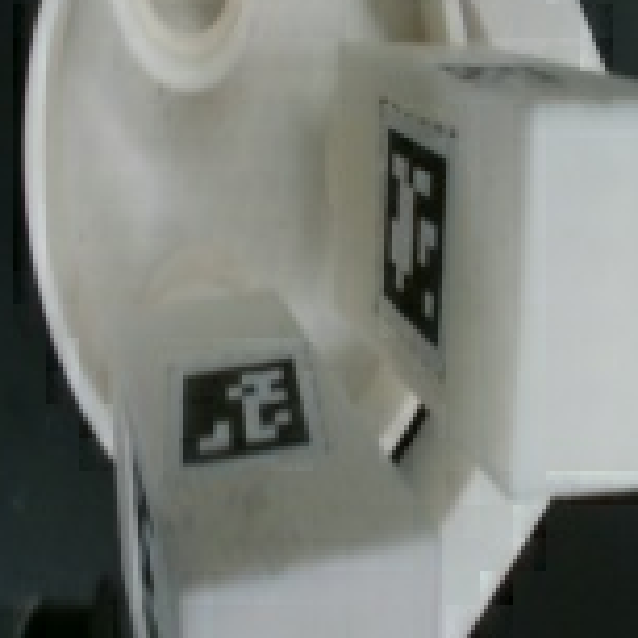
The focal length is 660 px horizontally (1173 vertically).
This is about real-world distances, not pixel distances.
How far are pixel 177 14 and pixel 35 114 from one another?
0.123 ft

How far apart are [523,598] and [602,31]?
10.5cm

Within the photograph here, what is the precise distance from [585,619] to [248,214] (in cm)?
14.3

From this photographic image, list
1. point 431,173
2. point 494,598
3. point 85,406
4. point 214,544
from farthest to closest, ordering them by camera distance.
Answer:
1. point 494,598
2. point 85,406
3. point 431,173
4. point 214,544

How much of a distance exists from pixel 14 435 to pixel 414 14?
0.400ft

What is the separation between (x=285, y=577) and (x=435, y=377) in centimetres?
4.5

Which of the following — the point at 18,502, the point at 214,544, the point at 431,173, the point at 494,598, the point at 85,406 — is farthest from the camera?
the point at 494,598

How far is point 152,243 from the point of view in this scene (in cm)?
16.8

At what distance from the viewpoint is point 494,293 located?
0.104m

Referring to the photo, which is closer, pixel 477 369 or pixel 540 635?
pixel 477 369

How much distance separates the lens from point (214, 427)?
0.110 metres

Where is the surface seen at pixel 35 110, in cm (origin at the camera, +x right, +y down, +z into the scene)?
(-5.8, -2.4, 13.8)

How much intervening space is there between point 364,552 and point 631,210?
5.0 cm

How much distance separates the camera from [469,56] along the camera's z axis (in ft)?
0.445

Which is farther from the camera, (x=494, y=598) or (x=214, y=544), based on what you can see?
(x=494, y=598)

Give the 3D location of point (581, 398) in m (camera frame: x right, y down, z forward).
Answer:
(0.041, 0.007, 0.102)

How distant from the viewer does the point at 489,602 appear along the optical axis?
8.52 inches

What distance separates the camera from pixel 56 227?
15.0 centimetres

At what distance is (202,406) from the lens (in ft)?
0.374

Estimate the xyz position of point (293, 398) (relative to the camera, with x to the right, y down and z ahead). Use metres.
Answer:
(-0.004, 0.008, 0.115)

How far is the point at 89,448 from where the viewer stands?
0.183 meters

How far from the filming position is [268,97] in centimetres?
16.8

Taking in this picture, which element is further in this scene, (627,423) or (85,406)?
(85,406)
